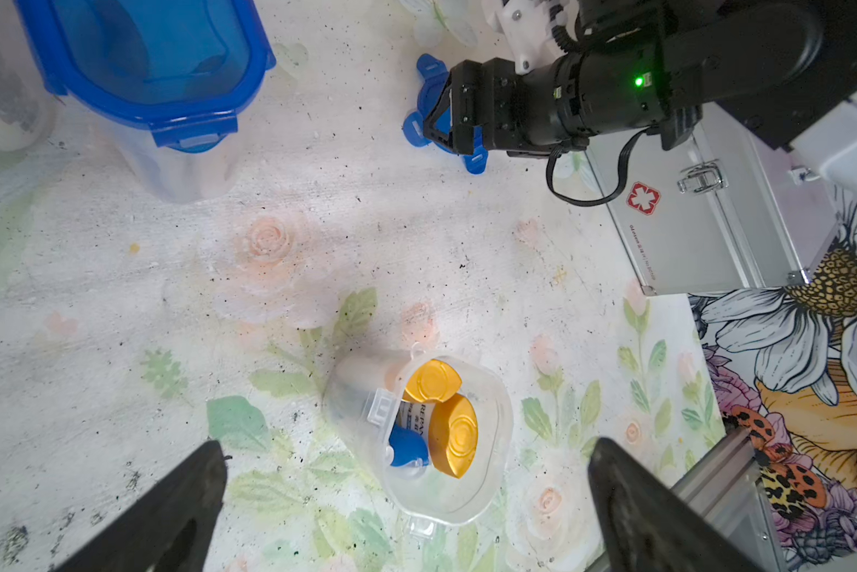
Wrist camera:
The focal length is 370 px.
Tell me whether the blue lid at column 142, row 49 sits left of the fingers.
yep
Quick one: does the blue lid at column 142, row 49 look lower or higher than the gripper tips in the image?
higher
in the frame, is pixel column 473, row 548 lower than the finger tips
yep
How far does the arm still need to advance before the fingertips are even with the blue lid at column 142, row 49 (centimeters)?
10.7
